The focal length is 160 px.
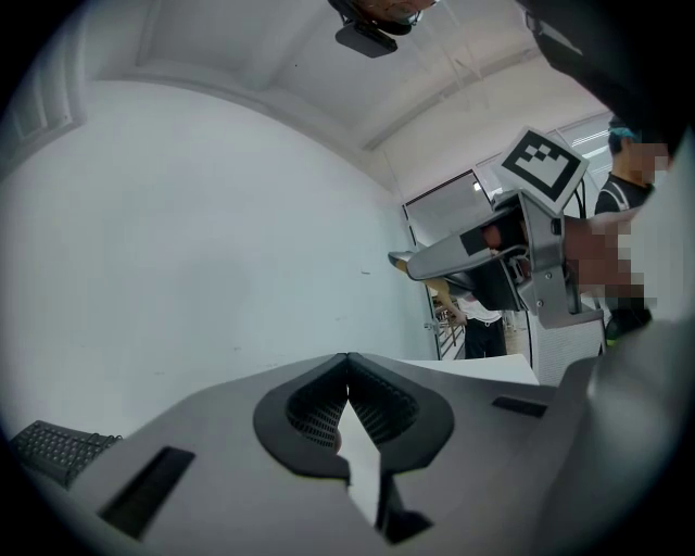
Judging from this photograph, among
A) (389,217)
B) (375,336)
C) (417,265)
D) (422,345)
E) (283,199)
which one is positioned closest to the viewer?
(417,265)

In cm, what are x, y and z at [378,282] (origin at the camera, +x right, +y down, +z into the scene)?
(22.2, 5.2, 118.6)

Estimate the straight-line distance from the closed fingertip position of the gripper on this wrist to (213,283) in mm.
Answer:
615

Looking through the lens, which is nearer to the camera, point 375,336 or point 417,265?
point 417,265

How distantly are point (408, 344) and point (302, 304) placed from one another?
40.30 inches

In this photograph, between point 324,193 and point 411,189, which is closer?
point 324,193

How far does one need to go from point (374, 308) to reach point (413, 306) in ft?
2.08

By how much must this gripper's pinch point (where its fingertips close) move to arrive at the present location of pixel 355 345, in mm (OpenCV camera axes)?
(34, 342, 768)

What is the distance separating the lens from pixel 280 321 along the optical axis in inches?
24.89

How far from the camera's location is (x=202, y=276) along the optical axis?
46.4 centimetres

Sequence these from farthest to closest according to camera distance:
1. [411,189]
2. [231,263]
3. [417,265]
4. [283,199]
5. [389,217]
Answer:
[411,189], [389,217], [283,199], [231,263], [417,265]

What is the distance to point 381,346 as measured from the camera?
3.374 feet

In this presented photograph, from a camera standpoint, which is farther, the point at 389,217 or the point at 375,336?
the point at 389,217

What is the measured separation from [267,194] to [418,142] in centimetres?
267.1

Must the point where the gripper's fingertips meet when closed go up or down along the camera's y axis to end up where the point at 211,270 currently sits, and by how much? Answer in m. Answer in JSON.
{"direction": "up", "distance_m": 0.071}

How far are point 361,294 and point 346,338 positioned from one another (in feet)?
0.95

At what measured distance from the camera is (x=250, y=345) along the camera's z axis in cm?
52.3

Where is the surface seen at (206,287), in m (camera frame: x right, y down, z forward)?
(-0.493, 0.040, 0.468)

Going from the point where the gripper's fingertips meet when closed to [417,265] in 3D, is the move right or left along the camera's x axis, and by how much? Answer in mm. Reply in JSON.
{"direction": "right", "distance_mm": 63}

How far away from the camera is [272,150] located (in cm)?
79.6

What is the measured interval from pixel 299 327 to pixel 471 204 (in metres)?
3.30

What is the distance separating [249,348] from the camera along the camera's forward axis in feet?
1.70

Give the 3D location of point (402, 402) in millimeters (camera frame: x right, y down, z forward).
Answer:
(23, 53, 57)

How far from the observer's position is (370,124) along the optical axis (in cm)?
201.0

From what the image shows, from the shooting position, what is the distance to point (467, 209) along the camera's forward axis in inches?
99.28

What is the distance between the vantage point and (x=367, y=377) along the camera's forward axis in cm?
7.9

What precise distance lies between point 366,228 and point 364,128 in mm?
2118
